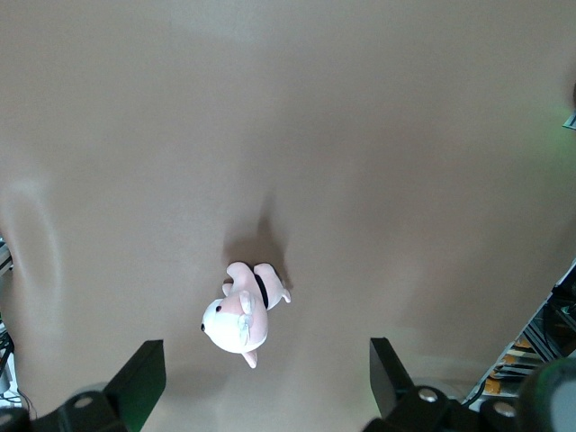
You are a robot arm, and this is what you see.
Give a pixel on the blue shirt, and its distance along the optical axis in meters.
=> Not in frame
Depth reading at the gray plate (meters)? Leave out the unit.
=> Not visible
